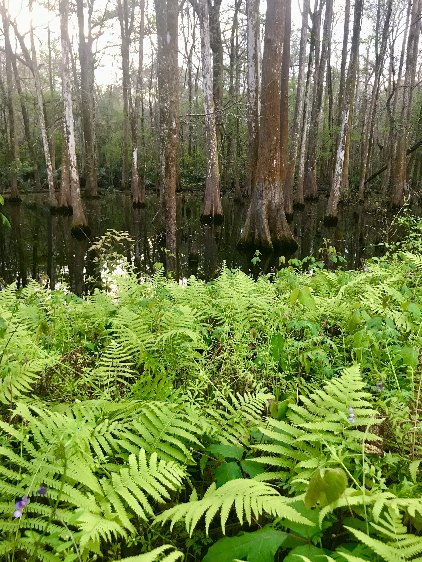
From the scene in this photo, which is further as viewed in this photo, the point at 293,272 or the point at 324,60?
the point at 324,60

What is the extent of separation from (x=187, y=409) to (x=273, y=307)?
158 cm

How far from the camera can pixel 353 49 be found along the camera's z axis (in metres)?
12.8

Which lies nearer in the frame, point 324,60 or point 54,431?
point 54,431

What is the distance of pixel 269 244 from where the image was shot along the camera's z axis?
9984 millimetres

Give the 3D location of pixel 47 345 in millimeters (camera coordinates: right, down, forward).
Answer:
(-1207, 478, 2426)

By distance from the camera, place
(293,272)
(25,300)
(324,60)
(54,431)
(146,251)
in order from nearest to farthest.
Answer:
(54,431)
(25,300)
(293,272)
(146,251)
(324,60)

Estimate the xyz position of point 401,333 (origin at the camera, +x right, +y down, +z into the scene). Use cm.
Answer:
(139, 39, 240)

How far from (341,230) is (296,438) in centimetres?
1426

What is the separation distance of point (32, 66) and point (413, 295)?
21.9 m

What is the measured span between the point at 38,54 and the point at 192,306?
37.2 m

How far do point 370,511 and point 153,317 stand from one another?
190 centimetres

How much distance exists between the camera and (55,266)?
28.7 ft

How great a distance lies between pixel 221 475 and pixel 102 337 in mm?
1395

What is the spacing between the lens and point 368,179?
22.7m

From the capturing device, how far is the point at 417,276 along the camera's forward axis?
361cm

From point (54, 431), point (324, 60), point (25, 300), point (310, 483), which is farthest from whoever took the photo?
point (324, 60)

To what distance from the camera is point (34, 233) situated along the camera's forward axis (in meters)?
12.6

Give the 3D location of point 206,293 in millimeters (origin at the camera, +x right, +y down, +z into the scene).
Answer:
(-55, 142, 3672)

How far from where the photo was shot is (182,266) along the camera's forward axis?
329 inches

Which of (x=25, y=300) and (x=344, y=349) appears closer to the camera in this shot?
(x=344, y=349)

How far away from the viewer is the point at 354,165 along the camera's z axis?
1543 inches

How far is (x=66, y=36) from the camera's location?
11.4m
